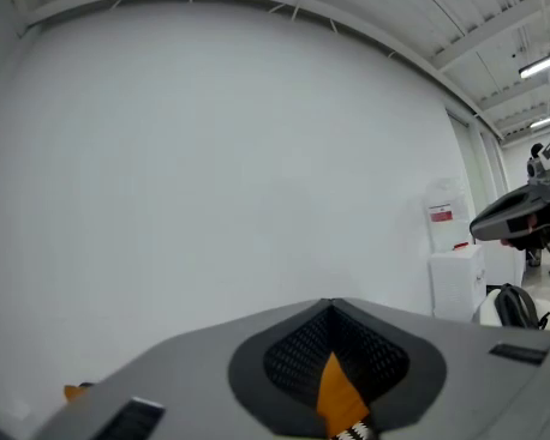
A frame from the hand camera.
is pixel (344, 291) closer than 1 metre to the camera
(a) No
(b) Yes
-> b
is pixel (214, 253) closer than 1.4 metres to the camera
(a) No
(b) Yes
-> b
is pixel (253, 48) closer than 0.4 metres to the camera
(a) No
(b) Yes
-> a
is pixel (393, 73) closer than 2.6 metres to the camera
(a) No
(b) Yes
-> b
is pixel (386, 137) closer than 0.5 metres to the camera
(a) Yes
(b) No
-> b
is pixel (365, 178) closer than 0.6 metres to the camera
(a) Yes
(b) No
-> b
